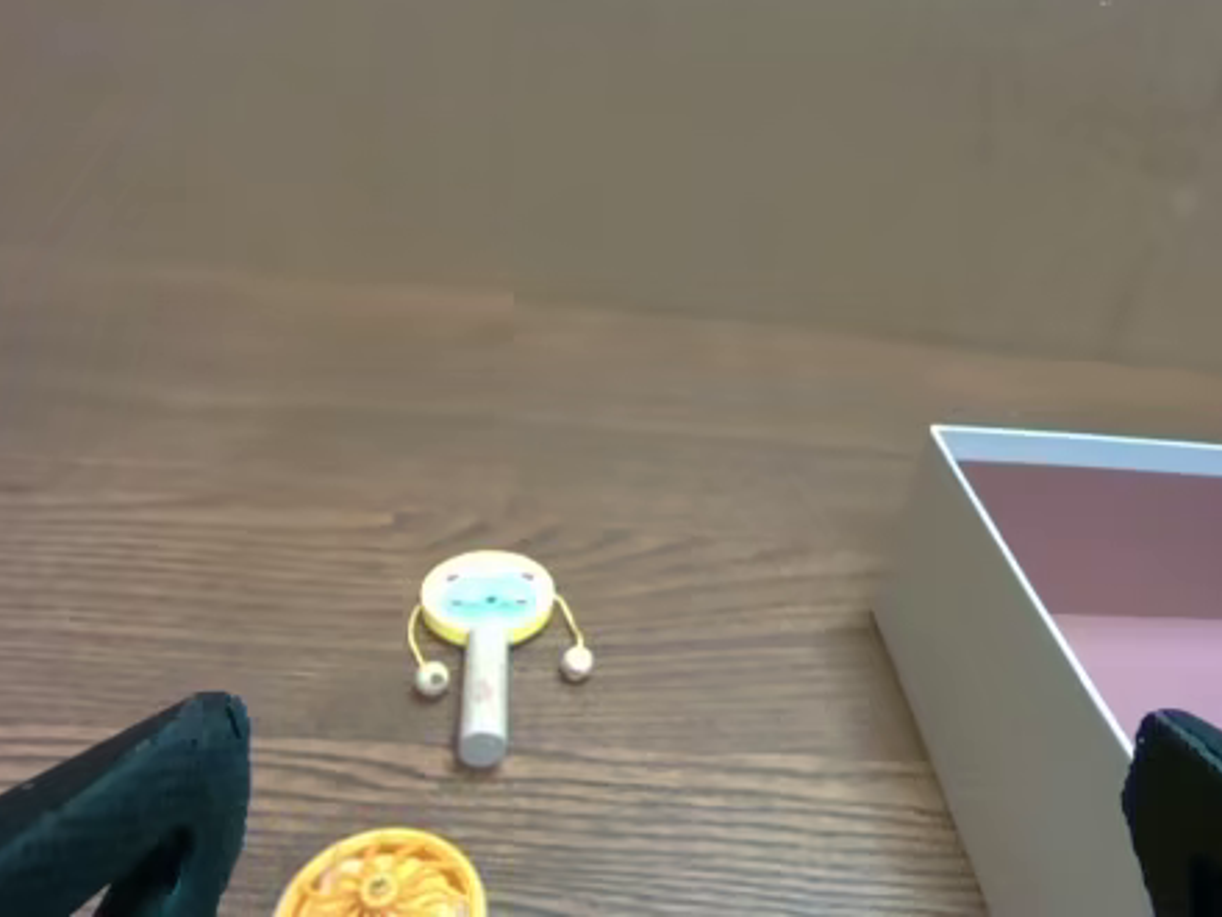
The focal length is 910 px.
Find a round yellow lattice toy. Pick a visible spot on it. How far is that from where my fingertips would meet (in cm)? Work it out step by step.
Where the fingertips would meet: pixel (687, 739), depth ≈ 9.5 cm
Round yellow lattice toy: pixel (392, 873), depth ≈ 22.7 cm
Ahead = object depth − fingertip depth = 22.7 − 9.5 = 13.2 cm
Right of the fingertips ≈ -7.6 cm
Down from the fingertips ≈ 8.2 cm
Total distance = √(ahead² + right² + down²) = √(13.2² + (-7.6)² + 8.2²) = 17.3 cm
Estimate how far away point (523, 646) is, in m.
0.336
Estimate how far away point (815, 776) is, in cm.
30.4
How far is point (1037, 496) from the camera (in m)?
0.359
